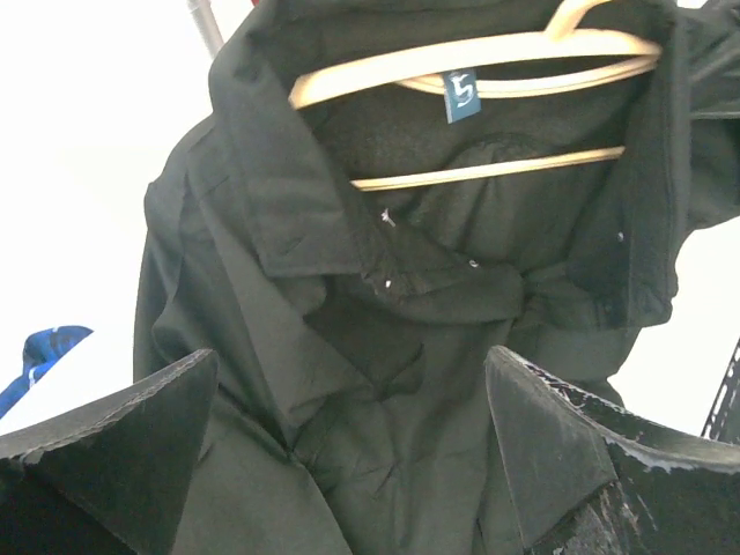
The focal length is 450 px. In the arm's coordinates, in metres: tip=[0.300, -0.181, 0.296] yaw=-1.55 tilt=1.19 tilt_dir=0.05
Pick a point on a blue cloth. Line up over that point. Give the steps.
Blue cloth: pixel (47, 346)
Going straight down, the gripper lands at: (381, 410)
Error right in the image ≈ -0.303 m
Error up in the image ≈ 0.059 m
Image right, in the arm's axes = (cos(yaw), sin(yaw)) = (cos(-1.55), sin(-1.55)) = (0.021, -1.000)
Image up, in the arm's axes = (-sin(yaw), cos(yaw)) = (1.000, 0.021)
Move = error right · image right + error up · image up = -0.303 · (0.021, -1.000) + 0.059 · (1.000, 0.021) = (0.053, 0.304) m
Target = tip + move = (0.300, -0.181) + (0.053, 0.304) = (0.353, 0.123) m
Length of the move = √(0.053² + 0.304²) = 0.309 m
Lined up before the move (within 0.02 m)? 0.309 ≥ 0.02, so no
